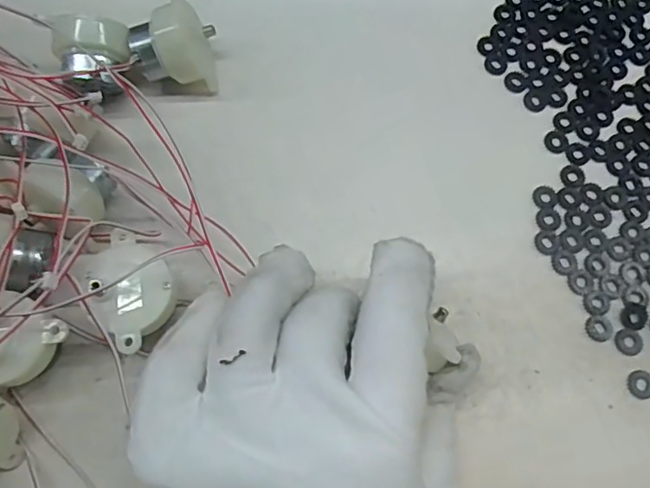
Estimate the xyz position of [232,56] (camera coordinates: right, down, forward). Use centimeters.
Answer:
(-4.3, -8.6, 26.6)

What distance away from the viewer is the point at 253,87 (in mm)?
263

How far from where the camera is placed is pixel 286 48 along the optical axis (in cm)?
27.1

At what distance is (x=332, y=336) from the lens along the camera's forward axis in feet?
0.589

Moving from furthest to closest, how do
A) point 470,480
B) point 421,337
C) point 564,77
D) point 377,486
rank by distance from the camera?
point 564,77 → point 470,480 → point 421,337 → point 377,486

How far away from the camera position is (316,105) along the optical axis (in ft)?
0.863

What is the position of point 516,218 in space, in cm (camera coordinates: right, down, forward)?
(8.2, -1.1, 24.4)

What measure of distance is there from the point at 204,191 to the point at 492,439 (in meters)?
0.151

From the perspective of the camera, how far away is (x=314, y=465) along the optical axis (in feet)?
0.529

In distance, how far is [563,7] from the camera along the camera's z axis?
27.7cm

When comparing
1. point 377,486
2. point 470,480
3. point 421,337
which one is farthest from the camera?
point 470,480

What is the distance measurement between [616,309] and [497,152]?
0.271 ft

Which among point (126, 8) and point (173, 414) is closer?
point (173, 414)

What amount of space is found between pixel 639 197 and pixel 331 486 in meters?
0.183

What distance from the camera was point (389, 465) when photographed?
161 millimetres

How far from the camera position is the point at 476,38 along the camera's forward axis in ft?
0.889

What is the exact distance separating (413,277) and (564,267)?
3.30 inches

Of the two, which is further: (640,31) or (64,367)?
(640,31)

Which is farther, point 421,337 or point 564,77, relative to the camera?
point 564,77

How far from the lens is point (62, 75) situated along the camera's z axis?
236mm

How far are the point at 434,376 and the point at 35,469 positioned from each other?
0.476 feet

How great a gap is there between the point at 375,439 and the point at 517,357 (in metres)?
0.089

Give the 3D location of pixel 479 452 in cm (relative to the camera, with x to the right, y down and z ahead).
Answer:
(5.7, 7.8, 21.2)
